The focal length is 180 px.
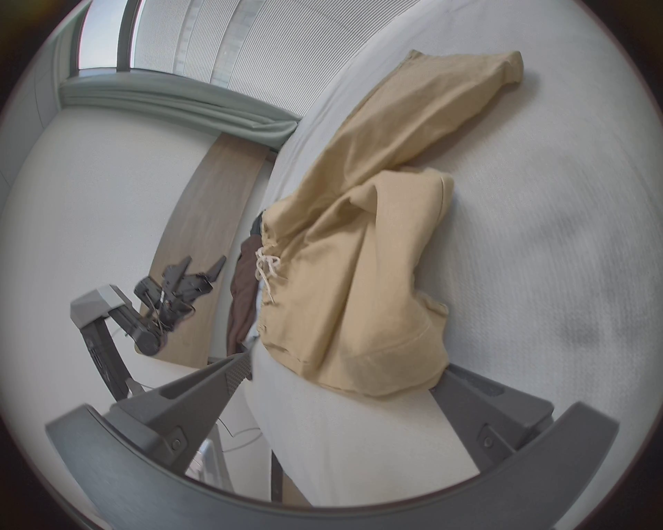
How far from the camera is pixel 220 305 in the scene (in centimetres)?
81.0

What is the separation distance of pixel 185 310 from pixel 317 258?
0.309m

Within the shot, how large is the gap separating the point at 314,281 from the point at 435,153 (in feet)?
0.577

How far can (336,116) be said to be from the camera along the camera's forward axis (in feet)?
1.163

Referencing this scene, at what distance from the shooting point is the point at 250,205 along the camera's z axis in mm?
1020

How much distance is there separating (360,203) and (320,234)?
0.090 m

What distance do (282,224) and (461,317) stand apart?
9.71 inches

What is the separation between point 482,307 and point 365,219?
115 mm

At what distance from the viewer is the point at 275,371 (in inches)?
10.16

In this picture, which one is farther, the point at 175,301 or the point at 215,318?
the point at 215,318

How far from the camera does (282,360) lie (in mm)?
222

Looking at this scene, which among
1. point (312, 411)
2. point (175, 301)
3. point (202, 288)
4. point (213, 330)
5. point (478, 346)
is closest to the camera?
point (478, 346)

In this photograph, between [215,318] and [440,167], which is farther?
[215,318]

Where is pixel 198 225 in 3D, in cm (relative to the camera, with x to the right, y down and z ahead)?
(-71.6, -22.1, 82.8)

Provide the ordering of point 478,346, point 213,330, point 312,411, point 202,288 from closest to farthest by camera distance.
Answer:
point 478,346
point 312,411
point 202,288
point 213,330

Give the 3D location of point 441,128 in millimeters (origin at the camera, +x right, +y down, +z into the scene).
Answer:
(76, -94, 91)

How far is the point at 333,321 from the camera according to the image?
0.526 feet

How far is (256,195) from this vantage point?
1.057 m

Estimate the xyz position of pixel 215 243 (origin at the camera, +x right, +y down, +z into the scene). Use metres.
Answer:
(-0.615, -0.120, 0.860)

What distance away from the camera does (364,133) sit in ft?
0.430

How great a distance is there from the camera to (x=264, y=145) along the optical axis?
109.7cm
